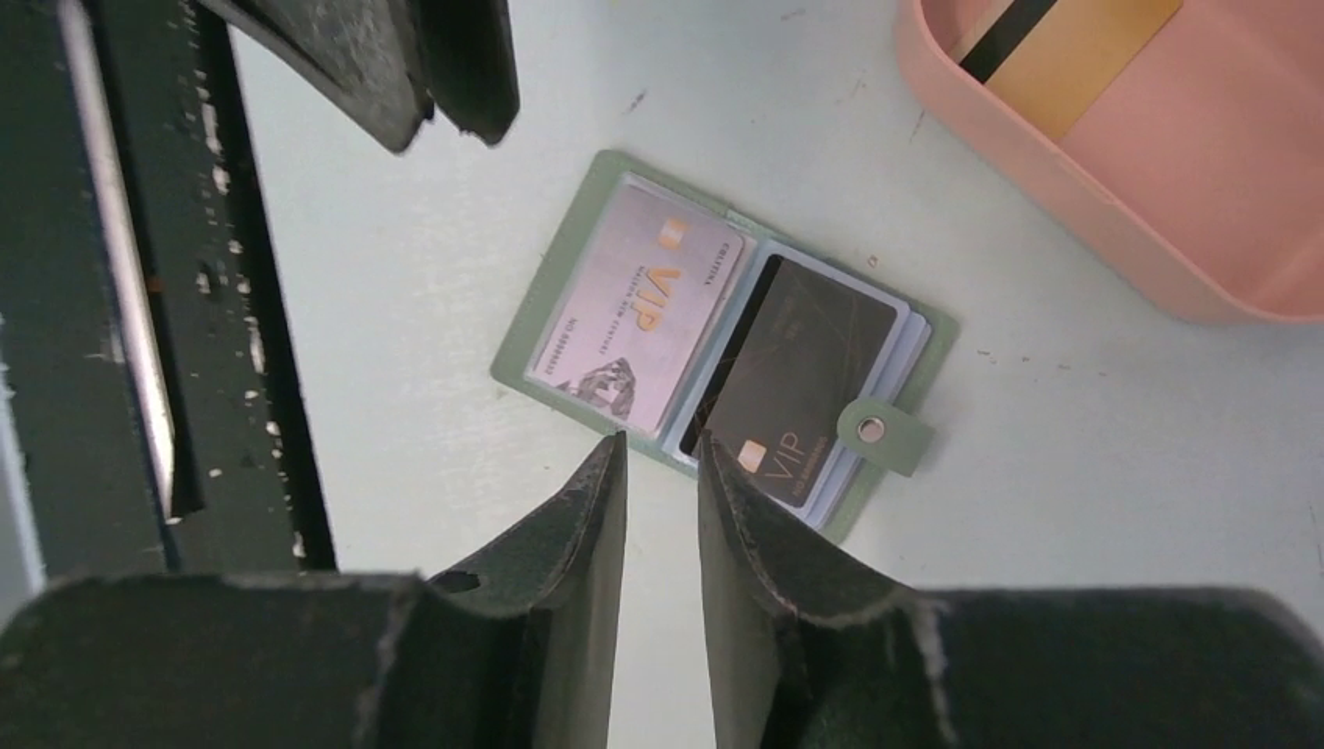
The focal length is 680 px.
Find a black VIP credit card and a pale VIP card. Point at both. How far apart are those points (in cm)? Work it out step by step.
Black VIP credit card: pixel (815, 326), depth ≈ 25.8 cm
Pale VIP card: pixel (664, 250), depth ≈ 26.7 cm
Gap in the image plane ≈ 6.6 cm
Depth gap = 26.7 - 25.8 = 0.9 cm
Straight-line distance = √(gap in the image plane² + depth gap²) = √(6.6² + 0.9²) = 6.7 cm
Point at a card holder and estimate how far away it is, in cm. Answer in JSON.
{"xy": [879, 433], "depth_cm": 24.6}
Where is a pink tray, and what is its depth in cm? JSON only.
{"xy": [1179, 178], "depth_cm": 25.4}
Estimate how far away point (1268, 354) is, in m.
0.257
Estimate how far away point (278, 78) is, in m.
0.289
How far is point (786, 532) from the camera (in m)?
0.092
